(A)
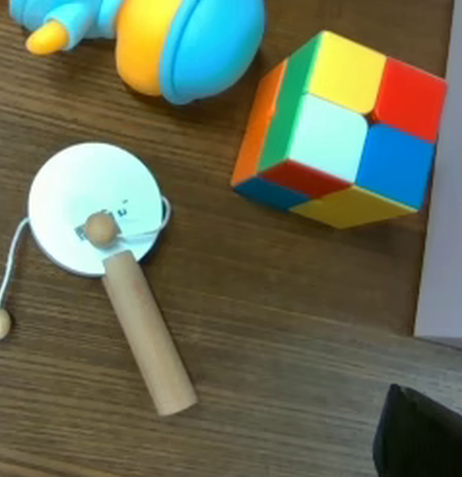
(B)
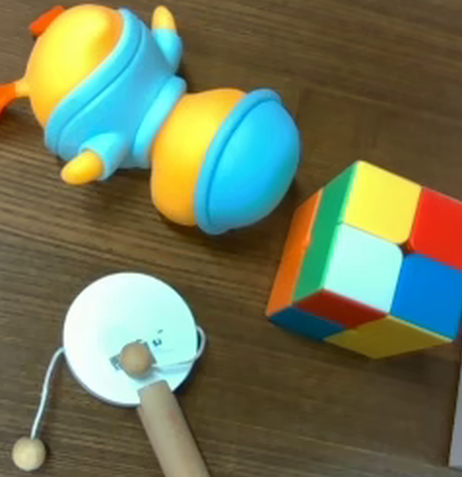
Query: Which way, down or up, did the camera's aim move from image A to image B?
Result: up
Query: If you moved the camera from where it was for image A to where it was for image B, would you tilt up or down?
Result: up
